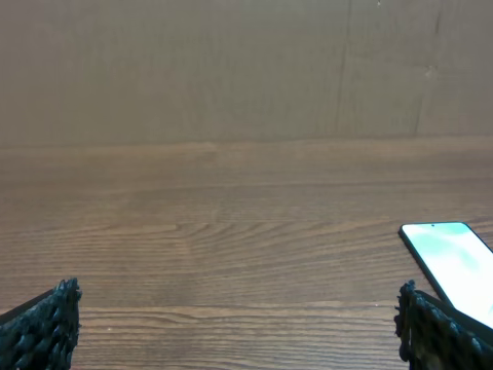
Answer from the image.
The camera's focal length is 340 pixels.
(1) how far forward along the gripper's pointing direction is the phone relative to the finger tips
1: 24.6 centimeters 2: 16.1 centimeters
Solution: 2: 16.1 centimeters
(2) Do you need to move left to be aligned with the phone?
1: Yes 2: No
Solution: 2: No
